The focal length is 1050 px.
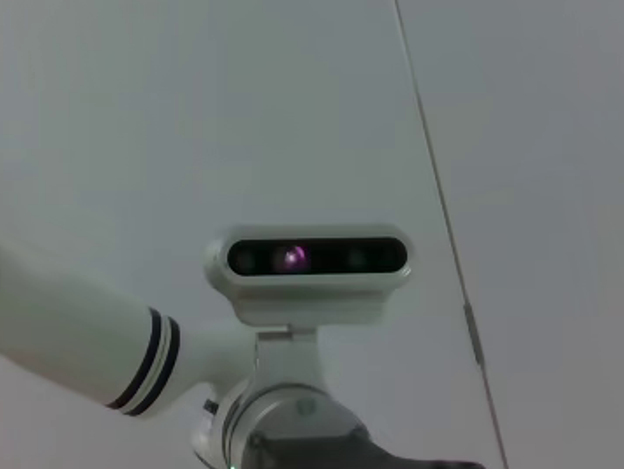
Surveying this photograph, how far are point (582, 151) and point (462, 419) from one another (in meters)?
0.218

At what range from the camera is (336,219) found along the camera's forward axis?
79.4cm

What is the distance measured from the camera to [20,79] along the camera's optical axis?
2.530ft

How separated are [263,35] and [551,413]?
0.353 meters

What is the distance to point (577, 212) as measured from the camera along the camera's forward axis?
0.805 meters

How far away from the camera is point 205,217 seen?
788mm

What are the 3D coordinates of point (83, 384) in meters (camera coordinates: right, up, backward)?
(-0.117, -0.077, -0.540)

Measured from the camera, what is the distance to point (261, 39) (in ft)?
2.562

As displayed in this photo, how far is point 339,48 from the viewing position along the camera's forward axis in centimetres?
78.5

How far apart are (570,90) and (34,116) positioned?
1.308ft

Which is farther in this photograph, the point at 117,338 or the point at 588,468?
the point at 588,468

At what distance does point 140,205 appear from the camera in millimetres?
783

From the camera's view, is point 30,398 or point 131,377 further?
point 30,398

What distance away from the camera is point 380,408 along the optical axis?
31.75 inches

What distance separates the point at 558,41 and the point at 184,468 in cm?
42.2

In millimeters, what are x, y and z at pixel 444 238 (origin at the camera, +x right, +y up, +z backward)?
(99, -3, -801)

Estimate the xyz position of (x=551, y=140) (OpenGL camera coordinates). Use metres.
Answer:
(0.177, 0.070, -0.800)

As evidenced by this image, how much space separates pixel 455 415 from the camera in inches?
31.93

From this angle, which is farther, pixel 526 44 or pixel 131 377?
pixel 526 44

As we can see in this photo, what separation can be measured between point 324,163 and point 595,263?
0.700 feet

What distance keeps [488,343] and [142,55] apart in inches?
13.24
